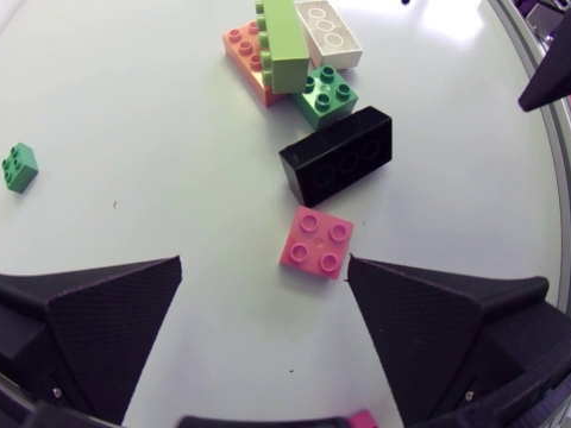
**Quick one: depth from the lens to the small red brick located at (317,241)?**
5.3 inches

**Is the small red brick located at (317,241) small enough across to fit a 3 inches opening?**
yes

